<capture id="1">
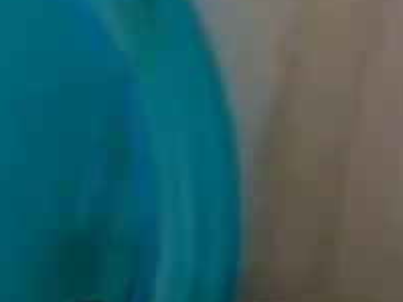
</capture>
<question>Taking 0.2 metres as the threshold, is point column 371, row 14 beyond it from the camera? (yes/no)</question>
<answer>No</answer>
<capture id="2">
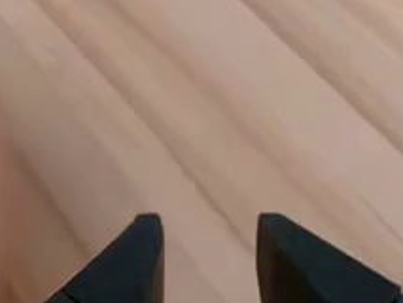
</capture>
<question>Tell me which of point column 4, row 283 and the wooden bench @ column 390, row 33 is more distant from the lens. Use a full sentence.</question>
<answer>Comparing point column 4, row 283 with the wooden bench @ column 390, row 33, the object at greater depth is the wooden bench @ column 390, row 33.</answer>
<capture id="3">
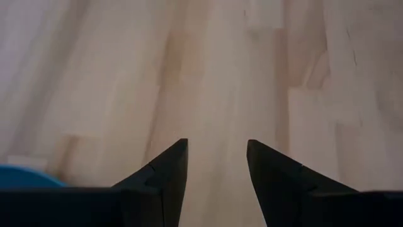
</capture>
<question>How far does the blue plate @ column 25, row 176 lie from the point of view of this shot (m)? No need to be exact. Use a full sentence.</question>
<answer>By my estimate, the blue plate @ column 25, row 176 is 0.18 metres from the camera.</answer>
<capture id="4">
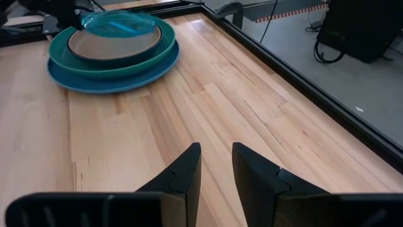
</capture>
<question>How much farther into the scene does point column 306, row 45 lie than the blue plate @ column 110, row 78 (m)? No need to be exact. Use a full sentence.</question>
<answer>Along the optical axis, point column 306, row 45 lies beyond the blue plate @ column 110, row 78 by 1.79 metres.</answer>
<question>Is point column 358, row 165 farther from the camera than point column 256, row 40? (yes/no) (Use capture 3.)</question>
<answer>No</answer>
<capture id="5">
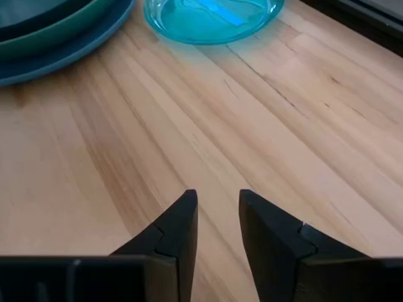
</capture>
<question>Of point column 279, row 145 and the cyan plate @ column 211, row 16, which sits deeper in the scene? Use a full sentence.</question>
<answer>In this photo, of point column 279, row 145 and the cyan plate @ column 211, row 16, the more distant one is the cyan plate @ column 211, row 16.</answer>
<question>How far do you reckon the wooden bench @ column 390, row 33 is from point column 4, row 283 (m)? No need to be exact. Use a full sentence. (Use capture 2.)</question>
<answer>Going straight from the wooden bench @ column 390, row 33 to point column 4, row 283 covers 0.15 metres.</answer>
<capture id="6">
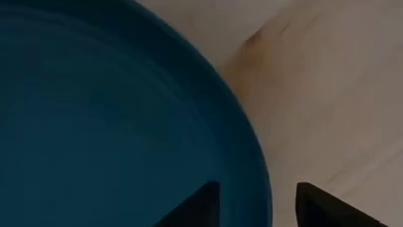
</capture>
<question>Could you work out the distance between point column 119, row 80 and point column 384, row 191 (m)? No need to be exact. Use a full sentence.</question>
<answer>The distance from point column 119, row 80 to point column 384, row 191 is 0.15 metres.</answer>
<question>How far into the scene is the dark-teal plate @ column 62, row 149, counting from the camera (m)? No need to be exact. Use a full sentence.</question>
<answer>Along the camera's viewing axis, the dark-teal plate @ column 62, row 149 is 0.15 metres out.</answer>
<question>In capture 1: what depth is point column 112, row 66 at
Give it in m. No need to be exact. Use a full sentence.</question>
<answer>The distance between the lens and point column 112, row 66 is 0.11 metres.</answer>
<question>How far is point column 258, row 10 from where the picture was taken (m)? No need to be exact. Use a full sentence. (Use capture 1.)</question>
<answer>Looking through the camera, point column 258, row 10 is about 0.11 metres away.</answer>
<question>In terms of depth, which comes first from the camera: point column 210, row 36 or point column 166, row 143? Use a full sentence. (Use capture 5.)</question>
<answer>Between point column 210, row 36 and point column 166, row 143, the one that comes first in depth is point column 166, row 143.</answer>
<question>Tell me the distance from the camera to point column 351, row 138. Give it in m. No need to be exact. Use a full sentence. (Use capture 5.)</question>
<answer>Looking through the camera, point column 351, row 138 is about 0.21 metres away.</answer>
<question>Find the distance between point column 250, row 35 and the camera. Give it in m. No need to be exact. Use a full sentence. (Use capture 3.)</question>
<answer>By my estimate, point column 250, row 35 is 0.24 metres from the camera.</answer>
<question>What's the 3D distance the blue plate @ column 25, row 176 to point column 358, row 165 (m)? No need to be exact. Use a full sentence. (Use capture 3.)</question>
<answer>The segment joining the blue plate @ column 25, row 176 and point column 358, row 165 has a length of 0.31 metres.</answer>
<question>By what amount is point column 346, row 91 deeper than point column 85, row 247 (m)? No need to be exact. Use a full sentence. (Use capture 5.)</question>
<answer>The distance from the camera to point column 346, row 91 exceeds that to point column 85, row 247 by 0.05 metres.</answer>
